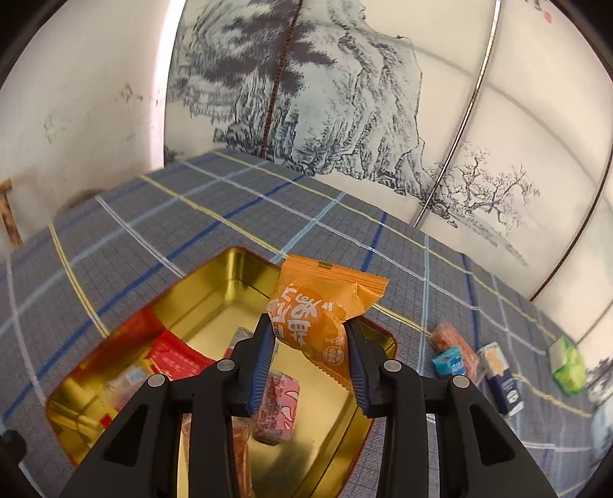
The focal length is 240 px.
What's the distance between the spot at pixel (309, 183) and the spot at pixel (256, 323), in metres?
approx. 0.377 m
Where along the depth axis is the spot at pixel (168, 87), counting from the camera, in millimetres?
approx. 601 mm
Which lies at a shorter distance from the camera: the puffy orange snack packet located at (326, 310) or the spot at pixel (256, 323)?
the puffy orange snack packet located at (326, 310)
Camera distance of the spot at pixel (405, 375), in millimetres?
approx. 71 mm
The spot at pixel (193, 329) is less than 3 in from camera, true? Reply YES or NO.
NO
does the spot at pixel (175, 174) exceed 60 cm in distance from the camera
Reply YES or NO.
NO
